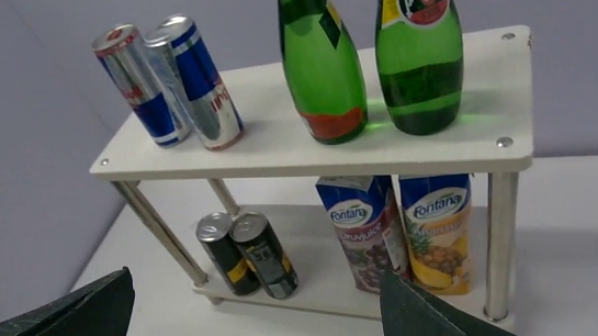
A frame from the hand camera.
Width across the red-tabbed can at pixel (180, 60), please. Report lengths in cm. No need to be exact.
about 5 cm

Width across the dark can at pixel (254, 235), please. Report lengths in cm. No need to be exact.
about 5 cm

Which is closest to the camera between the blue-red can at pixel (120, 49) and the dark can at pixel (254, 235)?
the blue-red can

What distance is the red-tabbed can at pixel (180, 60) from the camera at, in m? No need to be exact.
about 0.40 m

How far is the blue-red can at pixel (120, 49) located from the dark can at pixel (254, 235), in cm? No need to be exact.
about 27 cm

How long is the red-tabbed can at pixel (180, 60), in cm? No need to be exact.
about 14 cm

